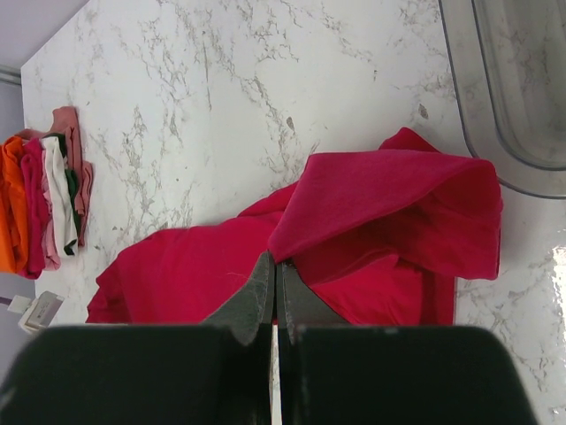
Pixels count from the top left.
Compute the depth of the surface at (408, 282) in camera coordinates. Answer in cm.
27.2
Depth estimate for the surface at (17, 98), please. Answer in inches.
31.4
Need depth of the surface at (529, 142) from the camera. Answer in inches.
9.3
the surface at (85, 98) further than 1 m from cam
no
